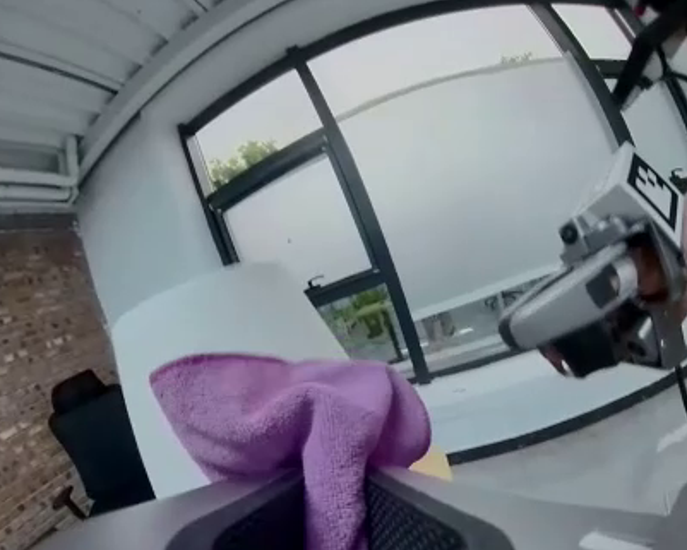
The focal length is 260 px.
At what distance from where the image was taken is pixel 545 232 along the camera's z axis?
4.216 feet

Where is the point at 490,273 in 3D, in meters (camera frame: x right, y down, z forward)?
(0.812, -0.036, 1.353)

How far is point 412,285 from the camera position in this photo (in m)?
1.44

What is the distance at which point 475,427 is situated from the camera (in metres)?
1.04

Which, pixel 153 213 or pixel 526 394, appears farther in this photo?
pixel 153 213

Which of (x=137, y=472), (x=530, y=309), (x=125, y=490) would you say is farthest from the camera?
(x=137, y=472)

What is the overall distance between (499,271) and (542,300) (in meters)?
1.41

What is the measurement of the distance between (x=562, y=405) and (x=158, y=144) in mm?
2691

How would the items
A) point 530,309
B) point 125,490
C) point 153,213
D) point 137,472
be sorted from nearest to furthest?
point 530,309 → point 125,490 → point 137,472 → point 153,213

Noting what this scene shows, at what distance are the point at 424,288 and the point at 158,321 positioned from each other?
141.4cm

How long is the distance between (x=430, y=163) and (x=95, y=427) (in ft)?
7.80

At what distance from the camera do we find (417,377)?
1356 millimetres

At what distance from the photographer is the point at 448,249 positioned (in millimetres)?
1394

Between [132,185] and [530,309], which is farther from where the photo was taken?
[132,185]

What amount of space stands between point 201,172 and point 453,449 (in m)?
2.28

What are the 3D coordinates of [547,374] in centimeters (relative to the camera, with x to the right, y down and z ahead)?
(97.1, 41.3, 98.2)

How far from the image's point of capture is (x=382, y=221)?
145.5 cm

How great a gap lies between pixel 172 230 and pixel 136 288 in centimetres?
52.7

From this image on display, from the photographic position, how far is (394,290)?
4.540ft

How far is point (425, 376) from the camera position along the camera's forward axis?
1.34 metres

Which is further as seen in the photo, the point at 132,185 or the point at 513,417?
the point at 132,185

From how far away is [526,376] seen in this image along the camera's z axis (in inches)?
40.96

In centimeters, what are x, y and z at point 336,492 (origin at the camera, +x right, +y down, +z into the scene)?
(-0.2, 7.2, 6.7)
